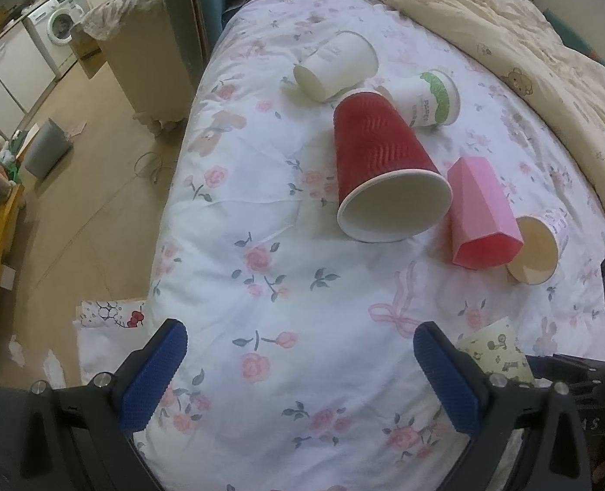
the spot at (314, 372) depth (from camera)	0.172m.
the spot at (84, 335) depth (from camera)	0.464m.
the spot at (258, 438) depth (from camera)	0.144m.
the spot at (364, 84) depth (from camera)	0.296m.
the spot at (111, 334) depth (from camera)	0.470m.
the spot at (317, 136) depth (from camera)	0.259m.
